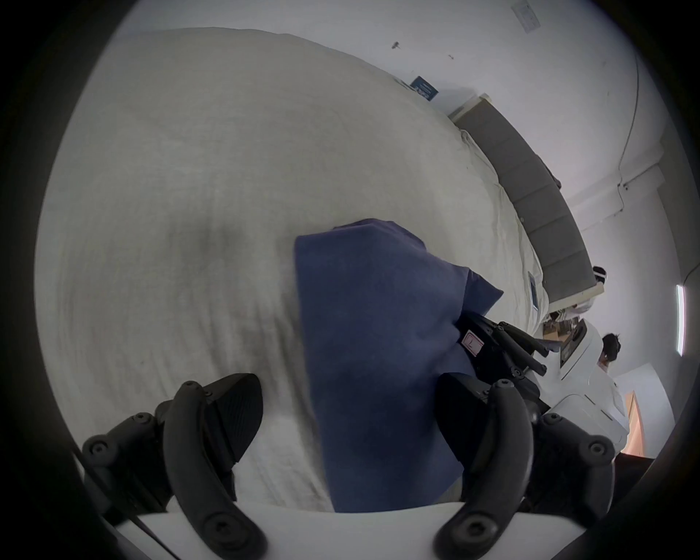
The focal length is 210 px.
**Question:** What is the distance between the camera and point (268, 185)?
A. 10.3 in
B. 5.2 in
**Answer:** B. 5.2 in

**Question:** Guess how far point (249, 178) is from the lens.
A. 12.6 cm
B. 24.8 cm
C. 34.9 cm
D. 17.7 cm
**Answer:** A. 12.6 cm

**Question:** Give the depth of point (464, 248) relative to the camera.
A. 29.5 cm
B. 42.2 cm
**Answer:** A. 29.5 cm

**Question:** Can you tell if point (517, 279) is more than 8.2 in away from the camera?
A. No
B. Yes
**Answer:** B. Yes

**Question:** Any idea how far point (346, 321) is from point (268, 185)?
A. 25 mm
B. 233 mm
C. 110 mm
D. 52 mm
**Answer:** C. 110 mm

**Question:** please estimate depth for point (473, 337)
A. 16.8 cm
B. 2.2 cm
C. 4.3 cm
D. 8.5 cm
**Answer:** A. 16.8 cm

